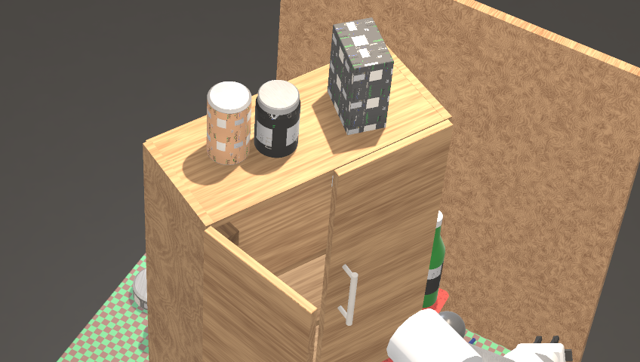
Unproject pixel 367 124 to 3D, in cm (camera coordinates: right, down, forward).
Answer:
(7.3, -8.8, 268.6)

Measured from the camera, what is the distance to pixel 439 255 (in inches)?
122.70

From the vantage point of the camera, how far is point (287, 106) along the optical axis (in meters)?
2.571

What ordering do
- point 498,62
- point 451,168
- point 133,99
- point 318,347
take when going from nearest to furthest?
point 318,347
point 498,62
point 451,168
point 133,99

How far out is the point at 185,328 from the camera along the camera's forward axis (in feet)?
9.287

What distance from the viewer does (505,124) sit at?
10.874 feet

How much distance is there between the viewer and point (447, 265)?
3689mm

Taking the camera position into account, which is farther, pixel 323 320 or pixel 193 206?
pixel 323 320

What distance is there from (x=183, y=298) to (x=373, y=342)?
0.434 meters

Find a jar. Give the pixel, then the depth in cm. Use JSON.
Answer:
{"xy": [277, 118], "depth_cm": 258.0}

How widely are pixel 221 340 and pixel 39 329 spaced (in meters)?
1.390

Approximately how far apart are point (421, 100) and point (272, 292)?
442 millimetres

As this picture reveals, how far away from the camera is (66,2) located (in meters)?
4.729

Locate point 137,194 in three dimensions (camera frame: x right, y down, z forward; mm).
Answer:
(-450, 33, 4292)

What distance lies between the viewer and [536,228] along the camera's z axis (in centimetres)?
346.9

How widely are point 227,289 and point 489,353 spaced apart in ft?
1.599

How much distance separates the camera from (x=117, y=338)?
3135 mm

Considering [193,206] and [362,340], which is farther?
[362,340]
